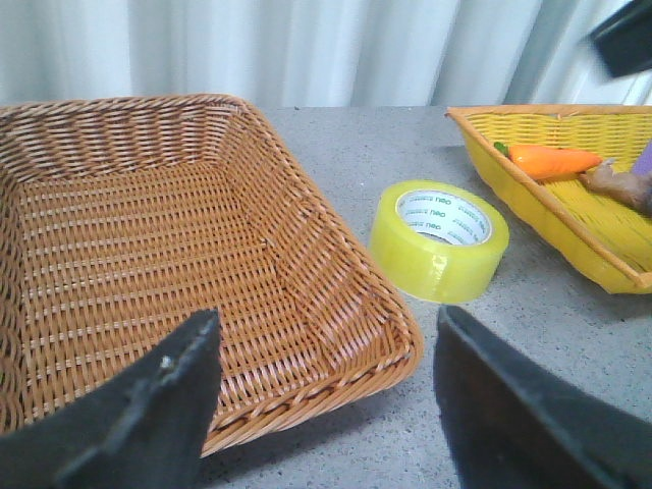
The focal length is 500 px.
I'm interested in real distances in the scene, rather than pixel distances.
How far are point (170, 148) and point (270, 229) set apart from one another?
0.466ft

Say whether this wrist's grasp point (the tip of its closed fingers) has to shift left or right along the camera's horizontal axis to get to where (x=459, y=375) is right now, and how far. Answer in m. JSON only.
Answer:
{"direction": "right", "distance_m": 0.026}

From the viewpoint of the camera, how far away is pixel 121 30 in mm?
545

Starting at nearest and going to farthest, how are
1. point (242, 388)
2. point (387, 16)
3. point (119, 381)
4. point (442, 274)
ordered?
point (119, 381)
point (242, 388)
point (442, 274)
point (387, 16)

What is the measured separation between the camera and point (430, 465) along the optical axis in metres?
0.291

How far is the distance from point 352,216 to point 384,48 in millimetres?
332

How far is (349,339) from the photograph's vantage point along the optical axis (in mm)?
309

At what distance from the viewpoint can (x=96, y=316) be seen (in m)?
0.319

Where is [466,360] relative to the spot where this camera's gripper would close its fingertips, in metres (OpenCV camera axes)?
(0.026, -0.008, -0.024)

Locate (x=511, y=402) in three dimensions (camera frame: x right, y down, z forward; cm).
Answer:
(2.7, 2.6, 7.4)

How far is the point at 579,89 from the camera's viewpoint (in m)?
0.835

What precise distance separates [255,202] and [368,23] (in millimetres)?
345

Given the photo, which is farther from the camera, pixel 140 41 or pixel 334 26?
pixel 334 26

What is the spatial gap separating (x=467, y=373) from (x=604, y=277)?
366 millimetres

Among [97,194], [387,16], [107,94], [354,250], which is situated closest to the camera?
[354,250]

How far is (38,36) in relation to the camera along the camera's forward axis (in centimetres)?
55.0

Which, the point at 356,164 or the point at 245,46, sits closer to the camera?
the point at 356,164

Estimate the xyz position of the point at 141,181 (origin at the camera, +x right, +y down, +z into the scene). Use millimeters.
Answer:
(-160, -36, 435)

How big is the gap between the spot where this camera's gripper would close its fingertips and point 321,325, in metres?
0.216

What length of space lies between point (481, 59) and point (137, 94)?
1.591 ft

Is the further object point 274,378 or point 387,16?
point 387,16

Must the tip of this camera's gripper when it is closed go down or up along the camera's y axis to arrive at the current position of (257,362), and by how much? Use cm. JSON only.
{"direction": "down", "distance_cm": 5.2}

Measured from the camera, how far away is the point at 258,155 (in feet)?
1.423

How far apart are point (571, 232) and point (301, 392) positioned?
0.939 feet

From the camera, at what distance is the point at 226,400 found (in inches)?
11.28

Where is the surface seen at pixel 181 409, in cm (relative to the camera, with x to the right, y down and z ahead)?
(-2.4, 3.0, 8.2)

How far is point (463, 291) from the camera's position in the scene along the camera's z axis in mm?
395
